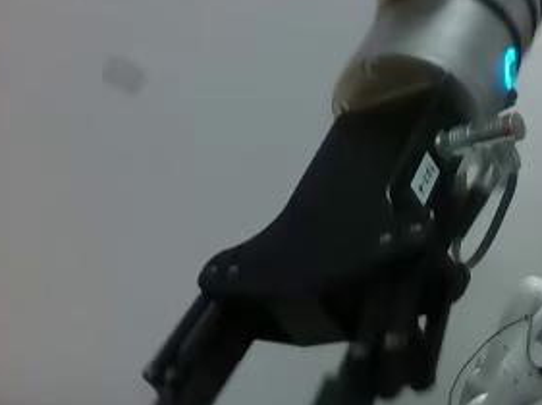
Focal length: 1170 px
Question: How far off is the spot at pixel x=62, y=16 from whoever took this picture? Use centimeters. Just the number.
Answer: 84.7

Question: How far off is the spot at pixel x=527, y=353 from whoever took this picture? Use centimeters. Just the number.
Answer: 189.4

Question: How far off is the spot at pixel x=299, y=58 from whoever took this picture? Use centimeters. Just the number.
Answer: 85.9

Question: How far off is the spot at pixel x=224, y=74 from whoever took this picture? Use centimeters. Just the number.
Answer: 85.7

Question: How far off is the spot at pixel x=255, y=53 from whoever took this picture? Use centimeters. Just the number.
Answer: 85.7

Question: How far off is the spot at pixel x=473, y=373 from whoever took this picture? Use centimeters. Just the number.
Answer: 199.7

